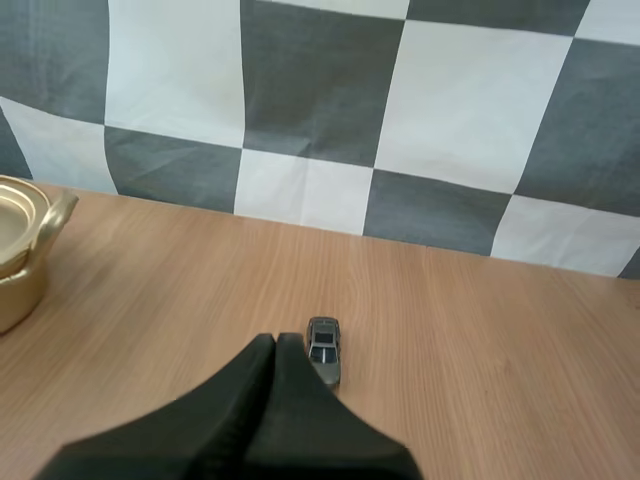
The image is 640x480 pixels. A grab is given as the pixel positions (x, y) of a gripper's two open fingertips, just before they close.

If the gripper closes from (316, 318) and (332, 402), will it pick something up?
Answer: Yes

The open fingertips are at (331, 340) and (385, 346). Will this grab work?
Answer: No

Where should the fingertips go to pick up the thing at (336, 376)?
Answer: [[294, 353], [350, 357]]

